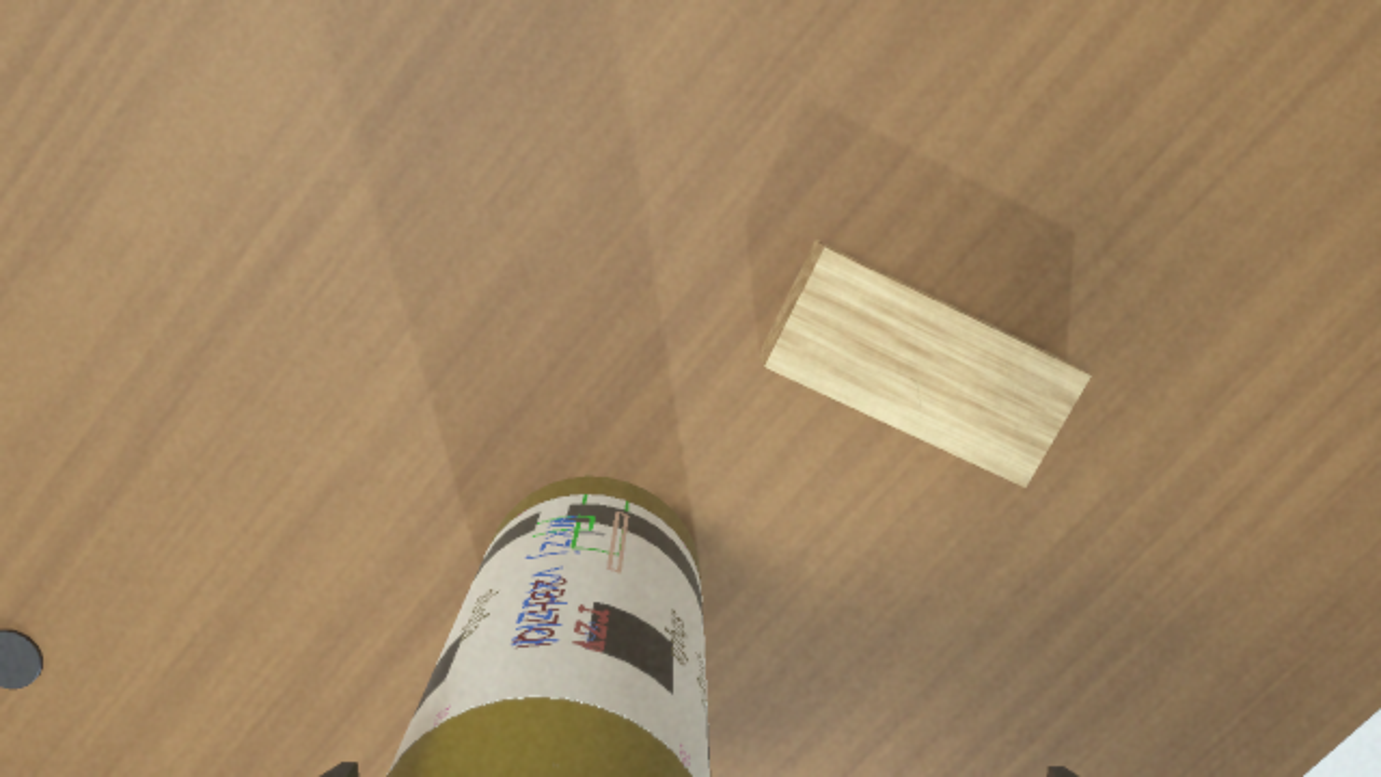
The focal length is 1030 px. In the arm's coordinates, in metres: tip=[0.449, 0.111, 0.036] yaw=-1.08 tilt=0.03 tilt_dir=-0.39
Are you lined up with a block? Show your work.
Block: at (922, 365)
Going straight down, the gripper lands at: (691, 484)
Offset right in the image ≈ 0.059 m
Offset up in the image ≈ 0.039 m
Image right, in the arm's axes = (cos(yaw), sin(yaw)) = (cos(-1.08), sin(-1.08)) = (0.471, -0.882)
Image up, in the arm's axes = (-sin(yaw), cos(yaw)) = (0.882, 0.471)
Move = offset right × image right + offset up × image up = 0.059 × (0.471, -0.882) + 0.039 × (0.882, 0.471) = (0.062, -0.034) m
Goal = tip + move = (0.449, 0.111) + (0.062, -0.034) = (0.511, 0.077) m
Distance to move = √(0.062² + (-0.034)²) = 0.071 m
Lined up (within 0.02 m)? 0.071 ≥ 0.02, so no
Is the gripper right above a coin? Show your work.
Coin: at (18, 659)
Going straight down, the gripper lands at: (691, 484)
Offset right in the image ≈ -0.197 m
Offset up in the image ≈ -0.053 m
Image right, in the arm's axes = (cos(yaw), sin(yaw)) = (cos(-1.08), sin(-1.08)) = (0.471, -0.882)
Image up, in the arm's axes = (-sin(yaw), cos(yaw)) = (0.882, 0.471)
Move = offset right × image right + offset up × image up = -0.197 × (0.471, -0.882) + (-0.053) × (0.882, 0.471) = (-0.140, 0.149) m
Goal = tip + move = (0.449, 0.111) + (-0.140, 0.149) = (0.309, 0.260) m
Distance to move = √((-0.140)² + 0.149²) = 0.204 m
Lined up (within 0.02 m)? 0.204 ≥ 0.02, so no
